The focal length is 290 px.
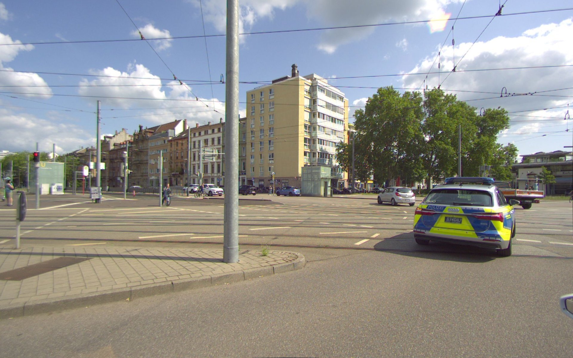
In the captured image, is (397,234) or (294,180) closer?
(397,234)

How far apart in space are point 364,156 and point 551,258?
5120 centimetres

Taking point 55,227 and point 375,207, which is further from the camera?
point 375,207

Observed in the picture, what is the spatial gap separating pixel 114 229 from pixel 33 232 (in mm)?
1988

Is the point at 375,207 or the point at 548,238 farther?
the point at 375,207

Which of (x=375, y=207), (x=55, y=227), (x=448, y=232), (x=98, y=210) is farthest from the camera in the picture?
(x=375, y=207)

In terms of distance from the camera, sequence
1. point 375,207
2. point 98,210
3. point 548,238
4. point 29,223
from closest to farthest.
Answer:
point 548,238 < point 29,223 < point 98,210 < point 375,207

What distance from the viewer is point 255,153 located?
66465 millimetres

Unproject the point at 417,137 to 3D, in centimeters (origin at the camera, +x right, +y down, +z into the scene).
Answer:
(2325, -758, 5298)

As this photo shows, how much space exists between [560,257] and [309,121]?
5795 cm

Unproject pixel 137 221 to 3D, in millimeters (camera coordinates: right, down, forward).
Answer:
(-5430, 1390, 10526)

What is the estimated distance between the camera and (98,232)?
817cm

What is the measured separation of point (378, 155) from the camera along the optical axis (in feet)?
186

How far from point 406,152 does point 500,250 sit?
51.0 metres

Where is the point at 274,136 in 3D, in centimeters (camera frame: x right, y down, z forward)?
(-301, -924, 6289)

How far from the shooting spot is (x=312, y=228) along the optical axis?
364 inches

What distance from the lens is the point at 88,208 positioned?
1550 cm

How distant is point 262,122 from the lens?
65200 mm

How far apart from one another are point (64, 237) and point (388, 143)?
58816 millimetres

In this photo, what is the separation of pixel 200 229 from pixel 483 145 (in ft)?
199

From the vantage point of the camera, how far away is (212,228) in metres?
9.01

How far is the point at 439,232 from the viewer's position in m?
5.76

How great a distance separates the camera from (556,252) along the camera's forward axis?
6207mm
